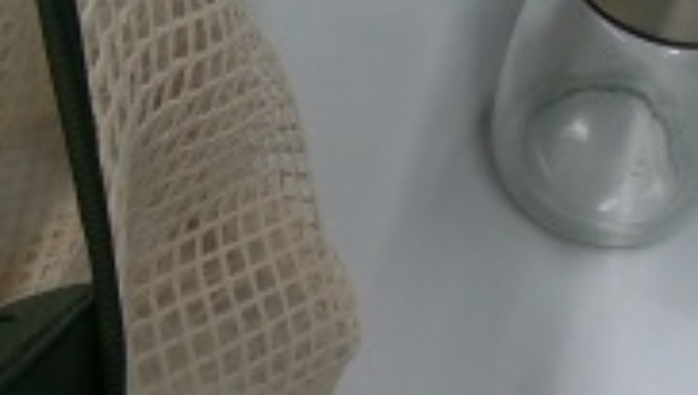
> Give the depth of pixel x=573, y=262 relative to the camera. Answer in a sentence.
The camera is 8.9 inches from pixel x=573, y=262.
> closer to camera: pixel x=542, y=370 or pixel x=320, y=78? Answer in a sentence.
Pixel x=542, y=370 is closest.
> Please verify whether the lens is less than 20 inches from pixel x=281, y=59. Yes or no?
Yes.
